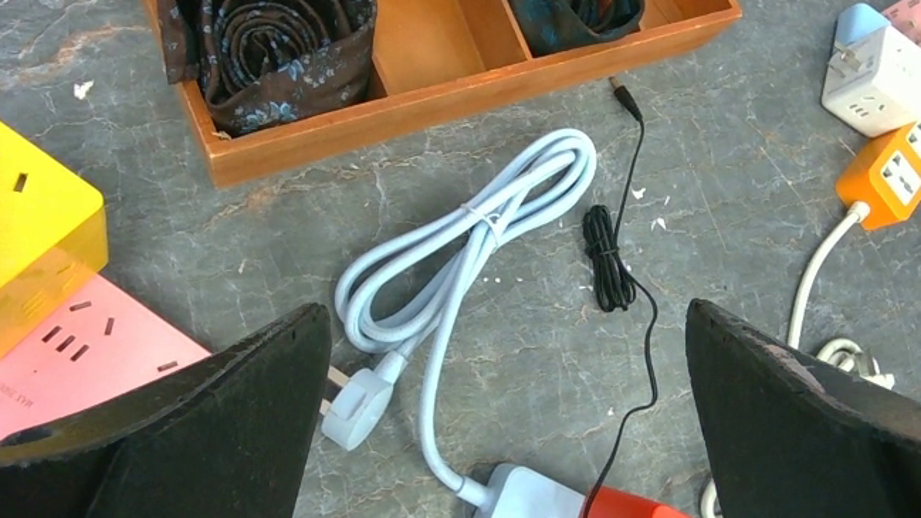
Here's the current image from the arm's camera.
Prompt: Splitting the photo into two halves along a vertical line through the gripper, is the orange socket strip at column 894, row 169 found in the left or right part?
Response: right

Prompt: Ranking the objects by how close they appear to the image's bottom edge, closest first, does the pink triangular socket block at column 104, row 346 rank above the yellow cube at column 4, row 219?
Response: yes

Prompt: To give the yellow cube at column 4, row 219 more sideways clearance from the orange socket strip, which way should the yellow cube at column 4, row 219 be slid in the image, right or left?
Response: left

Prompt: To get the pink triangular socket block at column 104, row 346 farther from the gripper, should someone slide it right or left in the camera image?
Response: left

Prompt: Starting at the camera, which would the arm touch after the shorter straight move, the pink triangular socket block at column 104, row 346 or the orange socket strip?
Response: the pink triangular socket block

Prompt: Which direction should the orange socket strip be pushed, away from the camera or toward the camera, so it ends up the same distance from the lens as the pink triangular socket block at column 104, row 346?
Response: toward the camera

